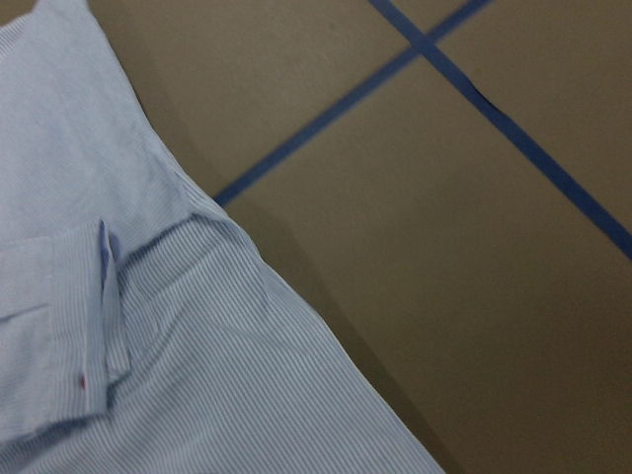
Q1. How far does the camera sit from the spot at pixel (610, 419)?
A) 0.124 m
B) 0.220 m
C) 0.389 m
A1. B

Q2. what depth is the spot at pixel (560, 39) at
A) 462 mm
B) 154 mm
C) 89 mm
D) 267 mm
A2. D

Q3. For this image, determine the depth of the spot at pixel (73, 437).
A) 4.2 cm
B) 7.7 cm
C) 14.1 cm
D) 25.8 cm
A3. D

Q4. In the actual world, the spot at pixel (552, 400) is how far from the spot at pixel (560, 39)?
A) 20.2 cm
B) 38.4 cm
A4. A

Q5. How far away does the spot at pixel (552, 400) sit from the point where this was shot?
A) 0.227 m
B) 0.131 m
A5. A

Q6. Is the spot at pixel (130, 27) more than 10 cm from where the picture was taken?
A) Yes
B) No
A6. A

